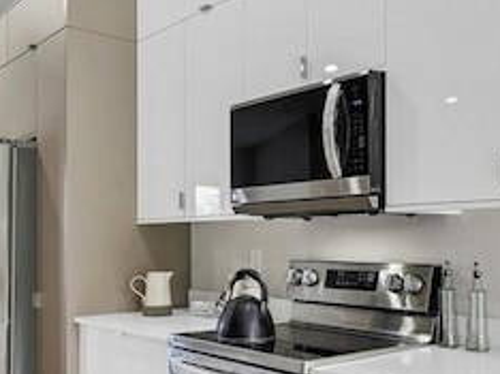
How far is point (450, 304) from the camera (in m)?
2.19
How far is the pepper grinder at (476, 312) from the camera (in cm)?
210.4
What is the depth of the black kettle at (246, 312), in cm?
231.2
